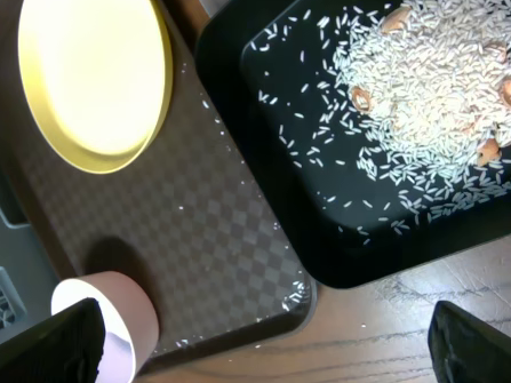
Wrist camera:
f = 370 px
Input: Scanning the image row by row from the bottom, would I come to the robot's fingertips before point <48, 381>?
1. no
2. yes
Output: 1. no
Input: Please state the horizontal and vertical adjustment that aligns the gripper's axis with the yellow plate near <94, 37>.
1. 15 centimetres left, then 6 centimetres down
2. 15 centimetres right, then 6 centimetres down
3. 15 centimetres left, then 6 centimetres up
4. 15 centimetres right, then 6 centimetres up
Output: 3. 15 centimetres left, then 6 centimetres up
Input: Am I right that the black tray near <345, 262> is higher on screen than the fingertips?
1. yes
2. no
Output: 1. yes
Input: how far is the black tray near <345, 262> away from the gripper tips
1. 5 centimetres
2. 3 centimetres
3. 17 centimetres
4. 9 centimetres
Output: 3. 17 centimetres
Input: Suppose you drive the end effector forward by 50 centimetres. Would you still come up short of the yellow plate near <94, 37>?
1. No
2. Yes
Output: 1. No
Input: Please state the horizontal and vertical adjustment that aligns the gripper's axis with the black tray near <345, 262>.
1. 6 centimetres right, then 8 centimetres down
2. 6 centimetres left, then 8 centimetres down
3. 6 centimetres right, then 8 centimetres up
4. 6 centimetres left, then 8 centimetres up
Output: 1. 6 centimetres right, then 8 centimetres down
